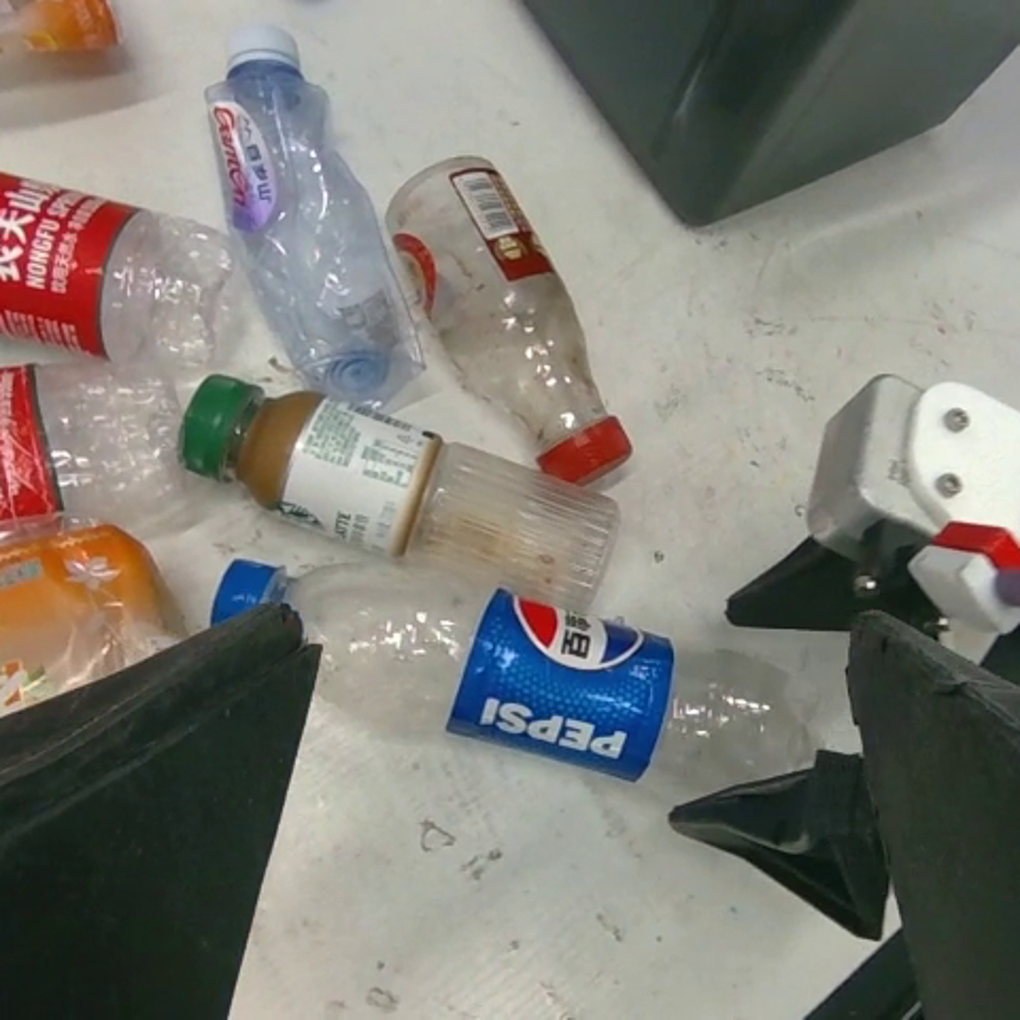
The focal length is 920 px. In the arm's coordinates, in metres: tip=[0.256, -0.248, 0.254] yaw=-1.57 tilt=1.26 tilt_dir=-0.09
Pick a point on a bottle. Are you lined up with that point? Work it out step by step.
Bottle: at (426, 500)
Going straight down, the gripper lands at: (424, 767)
Offset right in the picture ≈ -0.012 m
Offset up in the picture ≈ 0.094 m
Picture right, in the arm's axes = (cos(yaw), sin(yaw)) = (cos(-1.57), sin(-1.57)) = (0.001, -1.000)
Picture up, in the arm's axes = (-sin(yaw), cos(yaw)) = (1.000, 0.001)
Move = offset right × picture right + offset up × picture up = -0.012 × (0.001, -1.000) + 0.094 × (1.000, 0.001) = (0.094, 0.012) m
Goal = tip + move = (0.256, -0.248) + (0.094, 0.012) = (0.350, -0.236) m
Length of the move = √(0.094² + 0.012²) = 0.095 m
Lined up (within 0.02 m)? 0.095 ≥ 0.02, so no
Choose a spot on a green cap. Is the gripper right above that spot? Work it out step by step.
Green cap: at (224, 394)
Going straight down, the gripper lands at: (424, 767)
Offset right in the picture ≈ -0.091 m
Offset up in the picture ≈ 0.130 m
Picture right, in the arm's axes = (cos(yaw), sin(yaw)) = (cos(-1.57), sin(-1.57)) = (0.001, -1.000)
Picture up, in the arm's axes = (-sin(yaw), cos(yaw)) = (1.000, 0.001)
Move = offset right × picture right + offset up × picture up = -0.091 × (0.001, -1.000) + 0.130 × (1.000, 0.001) = (0.130, 0.091) m
Goal = tip + move = (0.256, -0.248) + (0.130, 0.091) = (0.386, -0.157) m
Length of the move = √(0.130² + 0.091²) = 0.159 m
Lined up (within 0.02 m)? 0.159 ≥ 0.02, so no
